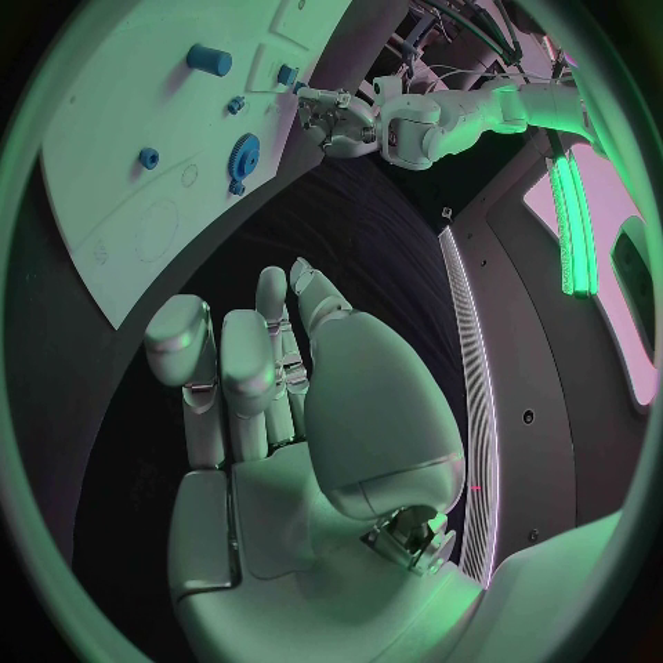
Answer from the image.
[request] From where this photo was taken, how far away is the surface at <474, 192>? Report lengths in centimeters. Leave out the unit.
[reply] 212
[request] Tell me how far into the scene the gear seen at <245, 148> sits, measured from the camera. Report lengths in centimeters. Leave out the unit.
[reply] 19
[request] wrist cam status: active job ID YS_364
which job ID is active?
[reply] The active job ID is YS_364.
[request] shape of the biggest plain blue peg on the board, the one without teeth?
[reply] It's a cylinder.
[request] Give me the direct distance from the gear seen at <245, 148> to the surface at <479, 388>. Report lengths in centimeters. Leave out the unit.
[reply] 164
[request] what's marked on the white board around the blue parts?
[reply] It has faint outlines on it, including circles.
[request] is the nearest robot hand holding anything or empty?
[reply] The nearest hand is empty.
